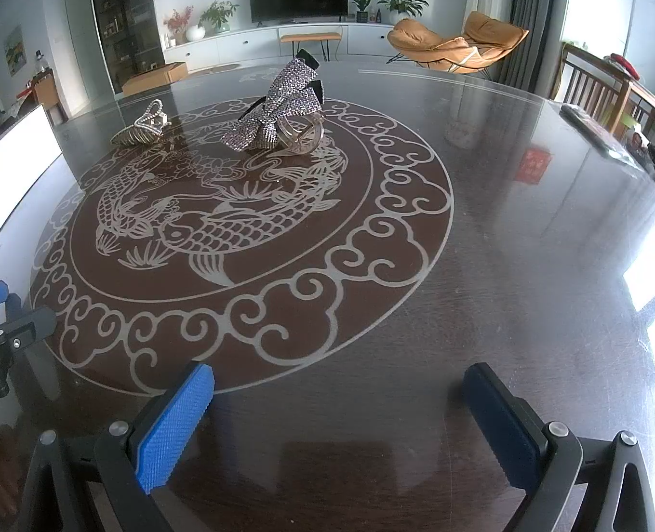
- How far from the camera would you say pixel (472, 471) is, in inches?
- Around 3 inches.
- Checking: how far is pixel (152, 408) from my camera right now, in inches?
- Around 3 inches.
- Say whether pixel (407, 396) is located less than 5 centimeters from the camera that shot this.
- No.
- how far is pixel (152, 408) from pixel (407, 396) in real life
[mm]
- Around 96 millimeters.
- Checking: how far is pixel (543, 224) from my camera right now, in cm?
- Around 17 centimeters.
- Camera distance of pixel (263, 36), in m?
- Around 2.08 meters.
